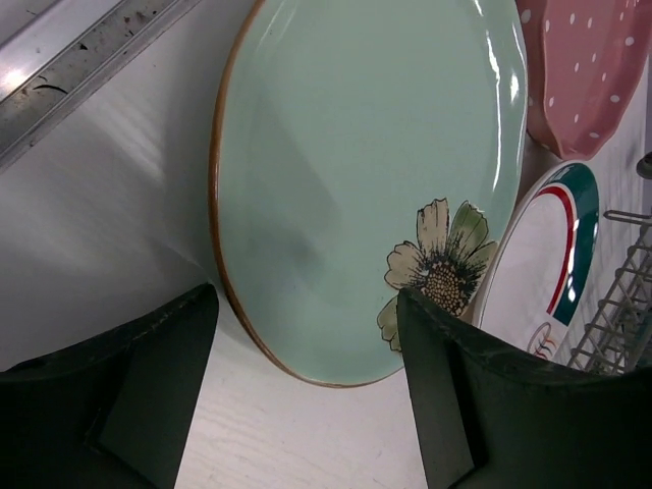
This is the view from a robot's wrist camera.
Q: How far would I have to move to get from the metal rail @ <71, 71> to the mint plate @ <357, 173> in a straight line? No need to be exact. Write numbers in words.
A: twelve centimetres
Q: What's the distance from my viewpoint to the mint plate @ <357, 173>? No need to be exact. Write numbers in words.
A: nineteen centimetres
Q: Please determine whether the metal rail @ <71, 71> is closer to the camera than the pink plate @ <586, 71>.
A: yes
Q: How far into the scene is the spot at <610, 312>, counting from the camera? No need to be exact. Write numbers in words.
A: forty-eight centimetres
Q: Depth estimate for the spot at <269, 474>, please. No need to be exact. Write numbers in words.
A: twenty centimetres
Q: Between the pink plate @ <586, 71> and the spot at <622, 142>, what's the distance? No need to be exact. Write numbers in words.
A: seventeen centimetres
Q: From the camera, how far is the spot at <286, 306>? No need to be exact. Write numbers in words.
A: seventeen centimetres
